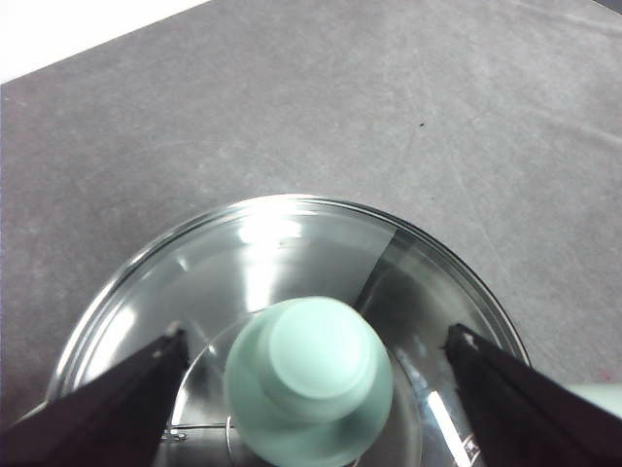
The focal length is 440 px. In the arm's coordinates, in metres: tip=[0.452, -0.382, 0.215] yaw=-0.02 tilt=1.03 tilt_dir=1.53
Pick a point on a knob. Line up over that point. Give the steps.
Knob: pixel (309, 376)
Where the gripper would land: (321, 340)
Offset right in the image: about -0.004 m
Offset up in the image: about -0.013 m
Image right, in the arm's axes = (cos(yaw), sin(yaw)) = (cos(-0.02), sin(-0.02)) = (1.000, -0.020)
Image up, in the arm's axes = (-sin(yaw), cos(yaw)) = (0.020, 1.000)
Move = offset right * image right + offset up * image up = -0.004 * (1.000, -0.020) + (-0.013) * (0.020, 1.000) = (-0.004, -0.013) m
Target = tip + move = (0.452, -0.382) + (-0.004, -0.013) = (0.448, -0.395) m
Length of the move = sqrt((-0.004)^2 + (-0.013)^2) = 0.014 m
Lined up before moving (within 0.02 m)? 0.014 < 0.02, so yes
